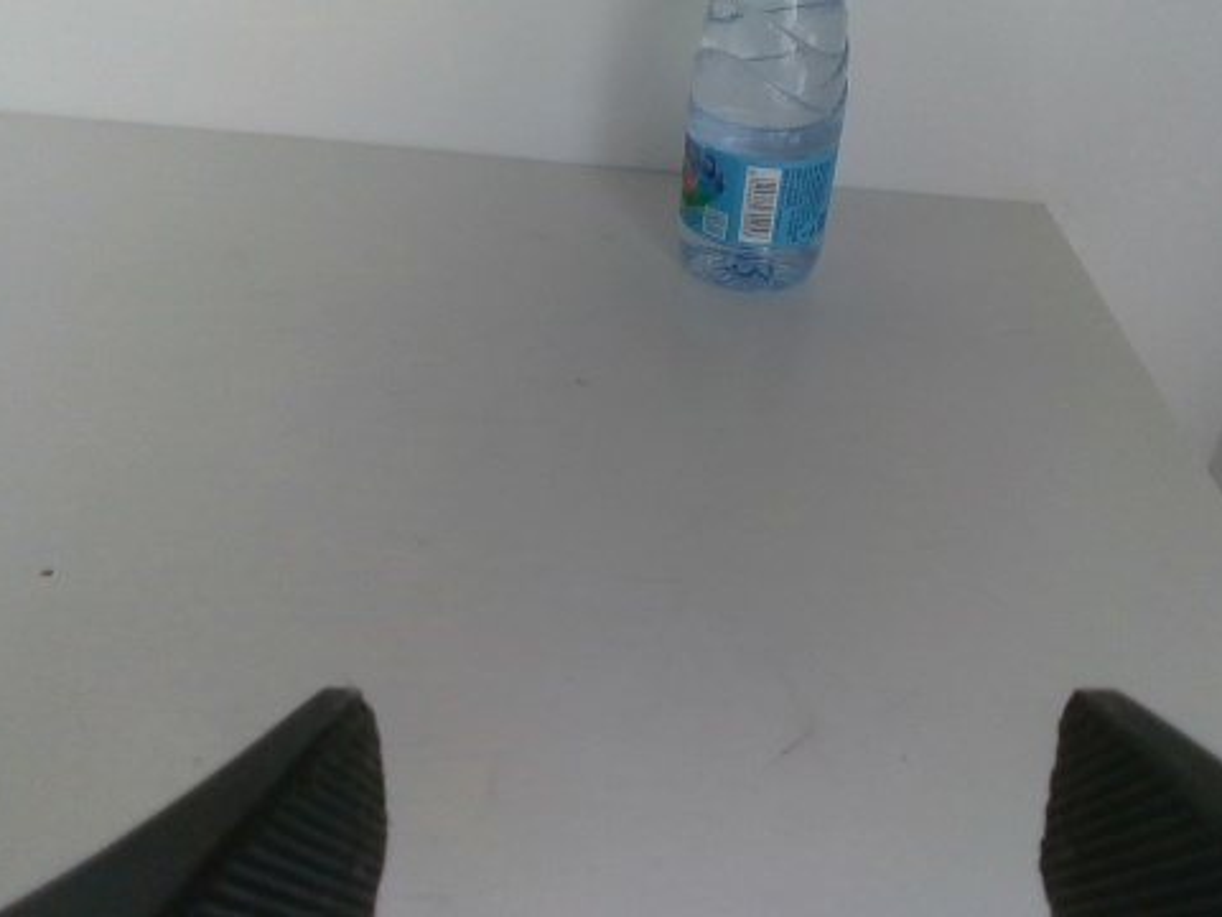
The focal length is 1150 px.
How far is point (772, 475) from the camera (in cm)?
41.5
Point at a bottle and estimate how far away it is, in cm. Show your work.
Position in the image: (772, 59)
Edges: (688, 136), (835, 149)
Apparent span = √((835 - 688)² + (149 - 136)²) = 148 px
True span ≈ 6.2 cm
Distance = focal length × true span / apparent span = 1150 × 6.2 / 148 = 48.2 cm
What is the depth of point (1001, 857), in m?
0.288
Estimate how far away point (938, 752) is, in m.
0.315
